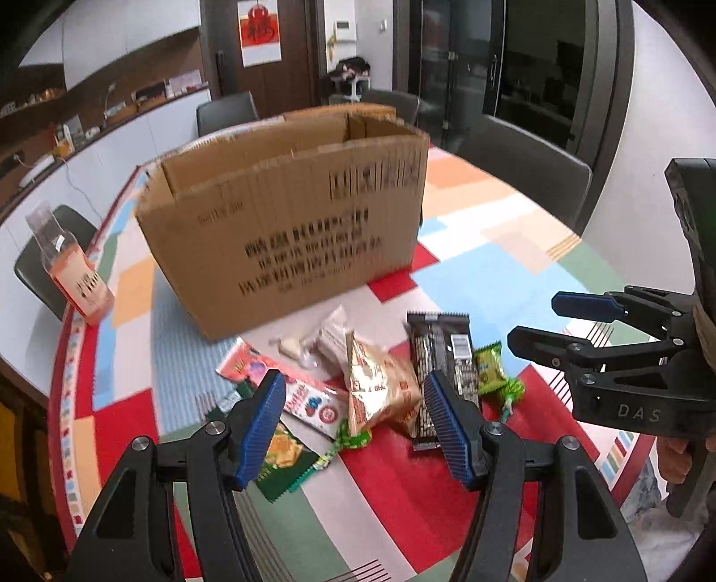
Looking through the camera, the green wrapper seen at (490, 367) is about 8.1 inches away.
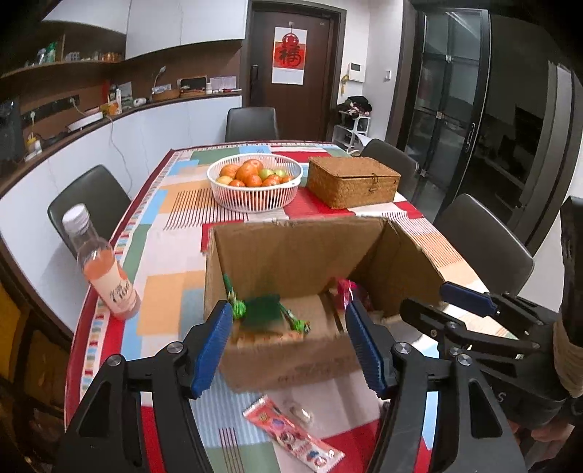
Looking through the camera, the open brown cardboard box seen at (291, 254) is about 11.3 inches away.
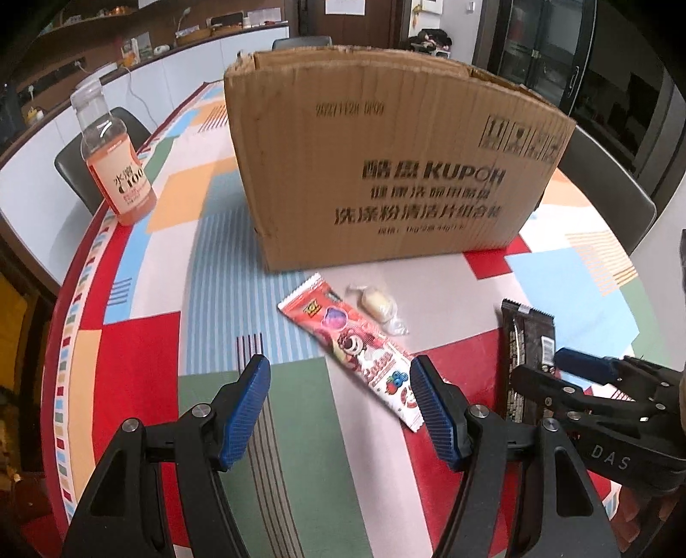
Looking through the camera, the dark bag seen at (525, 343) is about 6.3 inches away.
